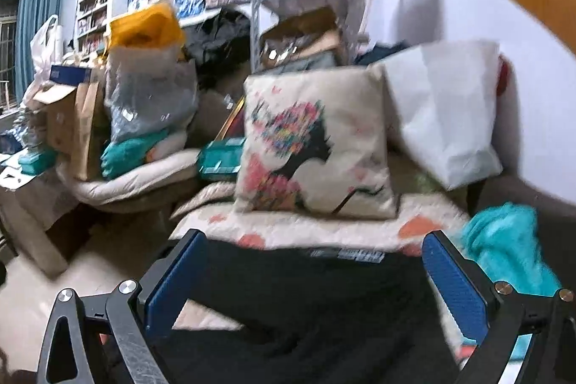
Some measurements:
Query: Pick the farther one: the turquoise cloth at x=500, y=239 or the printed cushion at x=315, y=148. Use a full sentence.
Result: Measured from the camera, the farther of the turquoise cloth at x=500, y=239 and the printed cushion at x=315, y=148 is the printed cushion.
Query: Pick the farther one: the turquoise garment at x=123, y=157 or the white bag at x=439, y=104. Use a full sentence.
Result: Measured from the camera, the farther of the turquoise garment at x=123, y=157 and the white bag at x=439, y=104 is the turquoise garment.
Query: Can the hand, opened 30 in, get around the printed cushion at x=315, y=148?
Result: Yes
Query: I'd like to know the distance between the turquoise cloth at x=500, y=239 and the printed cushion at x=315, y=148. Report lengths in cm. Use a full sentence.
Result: The segment joining the turquoise cloth at x=500, y=239 and the printed cushion at x=315, y=148 has a length of 41.2 cm.
